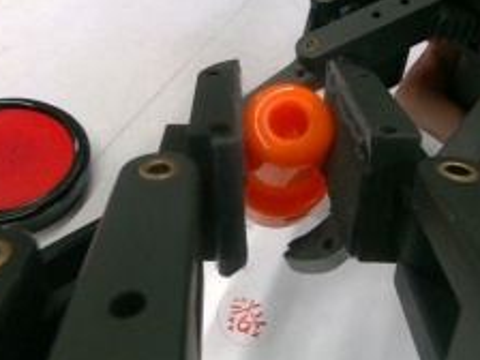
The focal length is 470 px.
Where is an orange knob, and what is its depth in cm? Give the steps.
Pixel: (286, 114)
Endpoints: (289, 84), (289, 221)
Span in pixels = 221 − 84 = 137 px
Actual span ≈ 3.1 cm
Depth = focal length × actual span ÷ span in pixels = 470 × 3.1 ÷ 137 = 10.6 cm
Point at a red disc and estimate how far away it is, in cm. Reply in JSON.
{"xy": [3, 157], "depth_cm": 19.6}
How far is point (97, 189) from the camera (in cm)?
20.8
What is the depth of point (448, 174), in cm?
7.3
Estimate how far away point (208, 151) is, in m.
0.080
